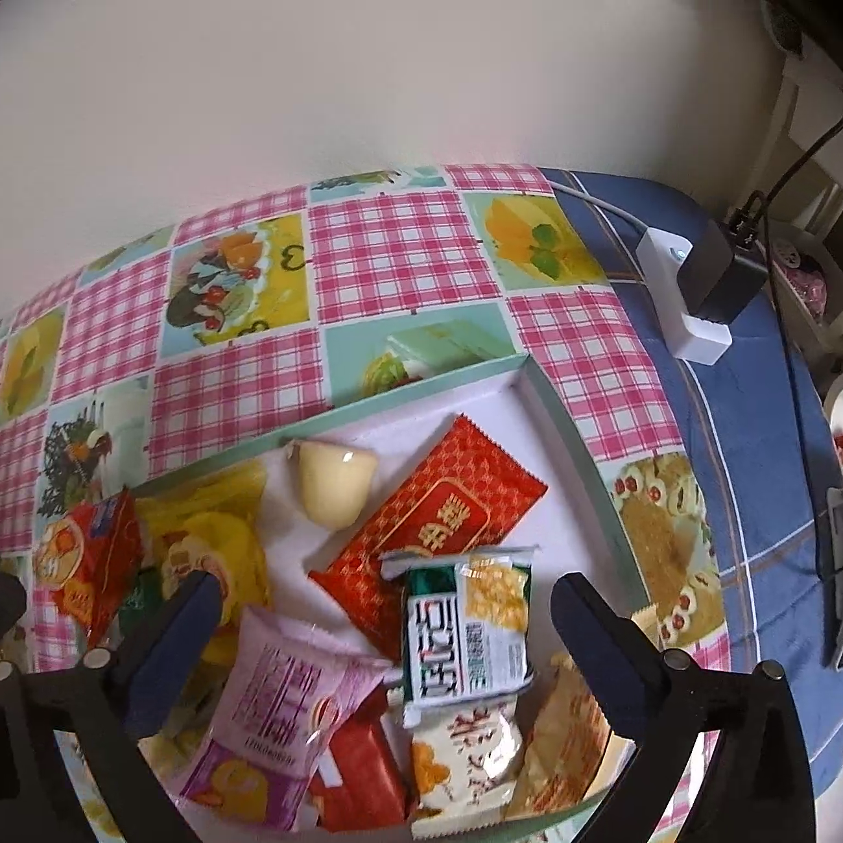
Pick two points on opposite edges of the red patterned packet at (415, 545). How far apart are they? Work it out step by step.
Physical size ≈ 11.7 cm
Opposite edges: (351, 620), (500, 448)
Apparent size = √((500 - 351)² + (620 - 448)²) = 228 px
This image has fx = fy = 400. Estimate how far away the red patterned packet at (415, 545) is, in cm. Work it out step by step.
Depth = focal length · physical size / apparent size = 400 · 11.7 / 228 = 20.5 cm
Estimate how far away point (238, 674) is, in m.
0.123
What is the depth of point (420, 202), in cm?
27.9
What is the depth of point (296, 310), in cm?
25.7
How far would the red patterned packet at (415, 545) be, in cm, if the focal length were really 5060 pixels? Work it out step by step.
Depth = focal length · physical size / apparent size = 5060 · 11.7 / 228 = 259.7 cm
